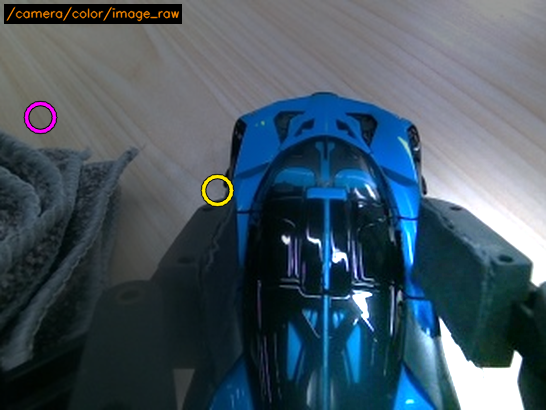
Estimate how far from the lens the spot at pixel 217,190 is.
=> 15.0 cm or so.
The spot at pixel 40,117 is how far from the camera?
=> Approximately 18.1 cm.
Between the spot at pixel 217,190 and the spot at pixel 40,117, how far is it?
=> Roughly 9.9 cm.
